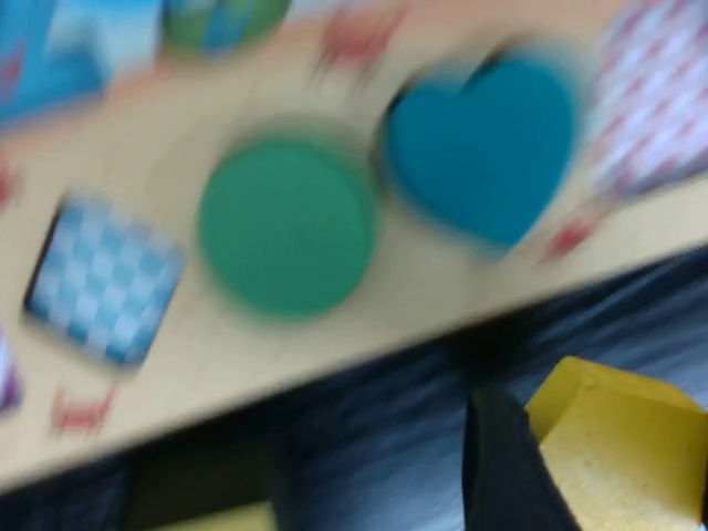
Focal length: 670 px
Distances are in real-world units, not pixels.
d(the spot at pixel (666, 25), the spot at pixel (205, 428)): 5.6 inches
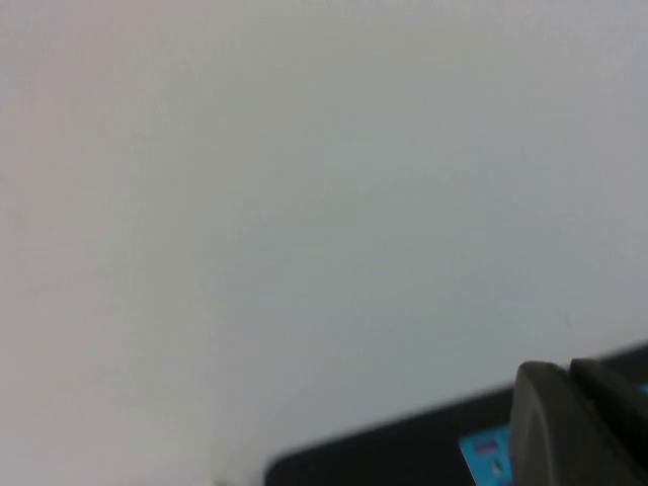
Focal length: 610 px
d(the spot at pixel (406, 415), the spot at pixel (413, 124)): 14.7 inches
